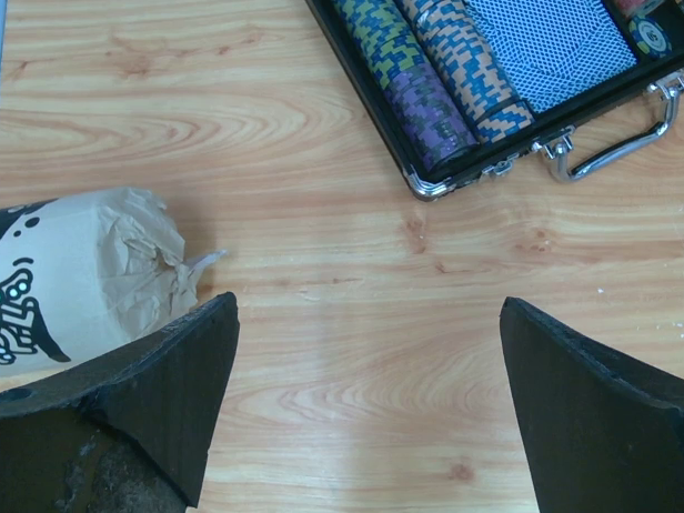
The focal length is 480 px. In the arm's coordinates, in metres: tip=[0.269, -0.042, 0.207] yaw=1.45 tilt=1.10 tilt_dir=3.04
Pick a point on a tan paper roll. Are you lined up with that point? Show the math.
Tan paper roll: at (46, 280)
Going straight down, the gripper lands at: (378, 333)
Error right in the picture: about -0.171 m
Error up in the picture: about 0.020 m
Picture right, in the arm's axes = (cos(yaw), sin(yaw)) = (cos(1.45), sin(1.45)) = (0.121, 0.993)
Picture up, in the arm's axes = (-sin(yaw), cos(yaw)) = (-0.993, 0.121)
Move = error right * picture right + error up * picture up = -0.171 * (0.121, 0.993) + 0.020 * (-0.993, 0.121) = (-0.041, -0.167) m
Goal = tip + move = (0.269, -0.042) + (-0.041, -0.167) = (0.228, -0.209) m
Length of the move = sqrt((-0.041)^2 + (-0.167)^2) = 0.172 m
Lined up (within 0.02 m)? 0.172 >= 0.02, so no
